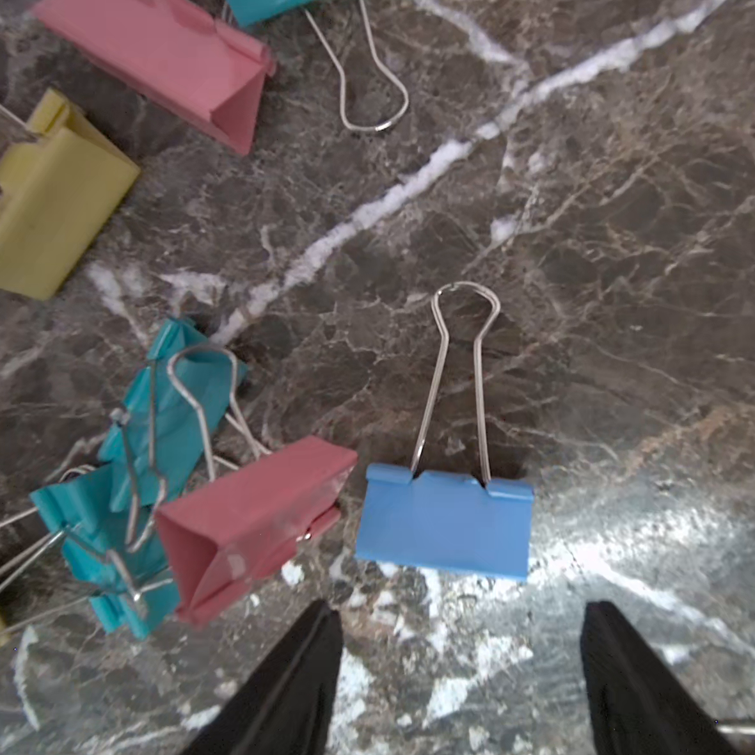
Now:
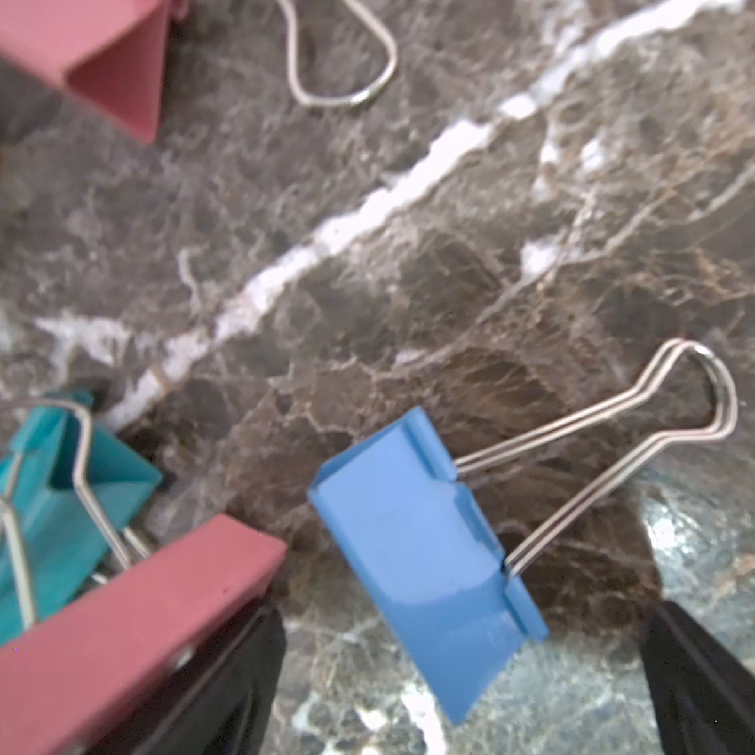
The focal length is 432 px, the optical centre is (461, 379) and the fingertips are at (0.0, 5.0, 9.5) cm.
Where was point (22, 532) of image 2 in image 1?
[155, 425]
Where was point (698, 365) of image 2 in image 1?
[610, 302]
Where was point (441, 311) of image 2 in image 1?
[437, 266]
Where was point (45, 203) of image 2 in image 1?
[172, 195]
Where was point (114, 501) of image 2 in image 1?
[210, 403]
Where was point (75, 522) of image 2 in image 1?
[188, 420]
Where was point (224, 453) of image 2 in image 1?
[287, 368]
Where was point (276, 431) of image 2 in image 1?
[323, 351]
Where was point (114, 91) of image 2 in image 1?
[229, 122]
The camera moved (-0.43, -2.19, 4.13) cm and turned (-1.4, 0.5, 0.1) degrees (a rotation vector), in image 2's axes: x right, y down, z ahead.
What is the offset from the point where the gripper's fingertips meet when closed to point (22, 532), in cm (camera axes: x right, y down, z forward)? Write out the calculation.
In image 1: (155, 425)
Lens distortion: small
Without the rotation = (155, 425) rotated by (1.4, -0.5, -0.1) degrees = (150, 415)
Parallax in x = 150 - 22 = 128 px
Pixels from centre = 150 - 461 = -311 px
Depth = (focal length * move right - pixels from centre * move ahead) / parallax = (432 * (-0.43) - (-311) * 4.13) / 128 = (-185.76 - (-1284.43)) / 128 = 1098.67 / 128 = 8.6 cm
Right of the camera ≈ -8.8 cm
Down from the camera ≈ 2.8 cm
Offset = (right, down, depth) - fingertips = (-8.8, 2.8, 8.6) - (0.0, 5.0, 9.5) = (-8.8, -2.2, -0.9) cm
Would closing now pinch that exact spot? no
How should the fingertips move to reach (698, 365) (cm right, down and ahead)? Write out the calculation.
In image 1: (610, 302)
Lens distortion: small
Without the rotation = (610, 302) rotated by (1.4, -0.5, -0.1) degrees = (606, 291)
Parallax in x = 606 - 698 = -92 px
Pixels from centre = 606 - 461 = 145 px
Depth = (focal length * move right - pixels from centre * move ahead) / parallax = (432 * (-0.43) - 145 * 4.13) / (-92) = (-185.76 - 598.85) / (-92) = -784.61 / (-92) = 8.5 cm
Right of the camera = (x - centre x) * depth / focal length = (698 - 461) * 8.5 / 432 = 4.7 cm
Down from the camera = (y - centre y) * depth / focal length = (365 - 379) * 8.5 / 432 = -0.3 cm
Offset = (right, down, depth) - fingertips = (4.7, -0.3, 8.5) - (0.0, 5.0, 9.5) = (4.7, -5.3, -1.0) cm
Would closing now pinch that exact spot? no
